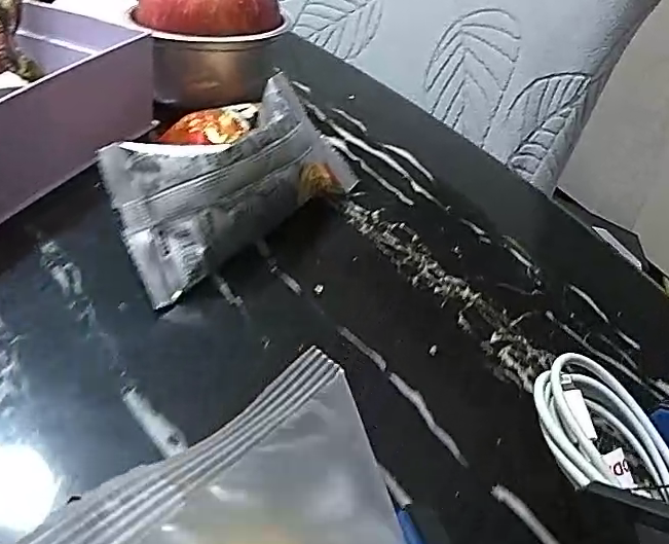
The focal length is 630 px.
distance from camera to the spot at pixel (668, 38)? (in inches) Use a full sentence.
The spot at pixel (668, 38) appears at a camera distance of 51.3 in.

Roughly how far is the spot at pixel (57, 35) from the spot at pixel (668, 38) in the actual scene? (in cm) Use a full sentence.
The 3D distance between the spot at pixel (57, 35) and the spot at pixel (668, 38) comes to 144.3 cm.

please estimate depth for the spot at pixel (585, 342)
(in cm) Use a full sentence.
Along the camera's viewing axis, the spot at pixel (585, 342) is 27.0 cm out.

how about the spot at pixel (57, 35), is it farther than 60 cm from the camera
No

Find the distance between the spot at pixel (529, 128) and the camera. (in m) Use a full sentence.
Looking through the camera, the spot at pixel (529, 128) is about 0.472 m away.

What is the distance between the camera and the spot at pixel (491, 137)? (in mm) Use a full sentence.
The depth of the spot at pixel (491, 137) is 489 mm.

